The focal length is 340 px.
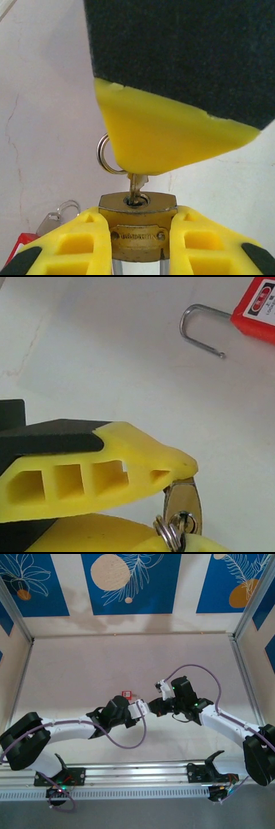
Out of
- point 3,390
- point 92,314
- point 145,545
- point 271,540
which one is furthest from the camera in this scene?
point 3,390

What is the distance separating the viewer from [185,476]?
0.109 meters

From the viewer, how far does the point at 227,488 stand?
211mm

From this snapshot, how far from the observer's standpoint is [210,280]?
274 mm

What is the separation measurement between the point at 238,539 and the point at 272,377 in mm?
105

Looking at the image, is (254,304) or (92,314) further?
(92,314)

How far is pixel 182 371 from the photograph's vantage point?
267 millimetres

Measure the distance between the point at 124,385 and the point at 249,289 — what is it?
0.137 meters

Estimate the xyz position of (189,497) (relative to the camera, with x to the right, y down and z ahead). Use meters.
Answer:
(0.017, 0.027, 0.107)

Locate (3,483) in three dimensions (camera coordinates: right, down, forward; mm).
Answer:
(-38, 20, 100)

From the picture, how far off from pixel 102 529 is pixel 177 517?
1.46 inches

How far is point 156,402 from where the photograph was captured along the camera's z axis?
0.907 feet

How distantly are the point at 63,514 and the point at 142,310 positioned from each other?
255 mm

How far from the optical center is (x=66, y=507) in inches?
4.07

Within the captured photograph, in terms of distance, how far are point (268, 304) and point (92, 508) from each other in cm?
17.0

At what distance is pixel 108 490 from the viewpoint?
107 mm

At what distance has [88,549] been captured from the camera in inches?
4.48

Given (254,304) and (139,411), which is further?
(139,411)

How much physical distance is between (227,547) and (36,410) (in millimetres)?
283

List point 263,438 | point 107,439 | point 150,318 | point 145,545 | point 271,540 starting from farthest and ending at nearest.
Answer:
1. point 150,318
2. point 263,438
3. point 271,540
4. point 107,439
5. point 145,545

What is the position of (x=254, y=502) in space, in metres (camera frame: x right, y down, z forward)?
(0.071, 0.054, 0.195)

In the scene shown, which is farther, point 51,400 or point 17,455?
point 51,400

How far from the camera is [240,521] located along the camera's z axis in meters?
0.198
